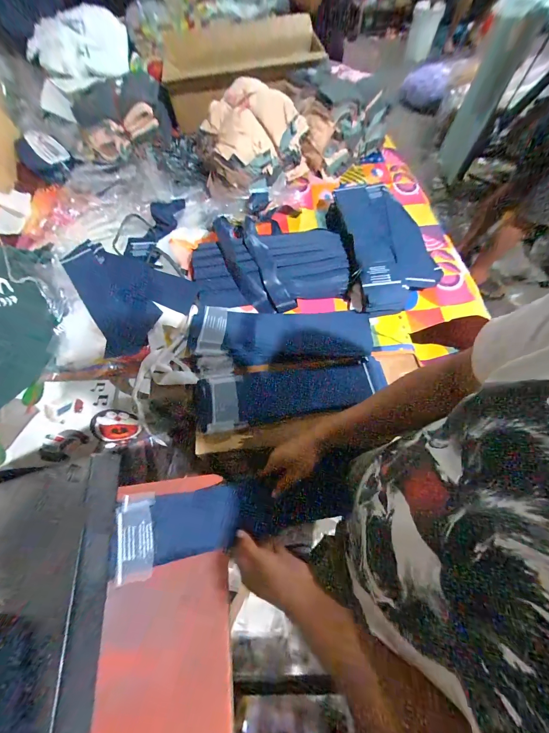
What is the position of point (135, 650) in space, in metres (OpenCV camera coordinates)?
(-0.230, 0.471, 0.455)

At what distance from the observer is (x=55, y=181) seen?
112.9 centimetres

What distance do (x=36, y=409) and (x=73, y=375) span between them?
11.8cm

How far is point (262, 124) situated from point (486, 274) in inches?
63.20

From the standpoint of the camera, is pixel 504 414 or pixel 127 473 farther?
pixel 127 473

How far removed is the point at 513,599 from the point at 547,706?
44mm

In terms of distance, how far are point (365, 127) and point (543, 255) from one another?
1460mm

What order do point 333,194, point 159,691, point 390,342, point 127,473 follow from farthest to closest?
1. point 127,473
2. point 333,194
3. point 390,342
4. point 159,691

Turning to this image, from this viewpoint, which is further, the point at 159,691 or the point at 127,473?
the point at 127,473

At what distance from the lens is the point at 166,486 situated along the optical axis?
52.8 cm

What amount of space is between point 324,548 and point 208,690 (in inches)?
11.78

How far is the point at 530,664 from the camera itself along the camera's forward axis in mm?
158

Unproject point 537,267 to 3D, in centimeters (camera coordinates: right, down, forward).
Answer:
(162.9, -61.2, 169.7)

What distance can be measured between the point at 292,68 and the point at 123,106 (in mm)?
703

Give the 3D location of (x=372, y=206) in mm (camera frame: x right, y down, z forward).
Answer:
(332, -542, 929)

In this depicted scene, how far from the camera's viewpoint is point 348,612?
1.276ft

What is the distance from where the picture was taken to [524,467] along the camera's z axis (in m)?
0.204

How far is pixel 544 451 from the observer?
0.194 metres

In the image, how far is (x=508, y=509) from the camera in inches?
7.94

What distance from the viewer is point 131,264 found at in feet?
2.897

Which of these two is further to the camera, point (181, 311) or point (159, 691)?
point (181, 311)

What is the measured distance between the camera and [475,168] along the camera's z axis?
6.229 feet

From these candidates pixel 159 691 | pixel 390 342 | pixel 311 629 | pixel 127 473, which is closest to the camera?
pixel 311 629
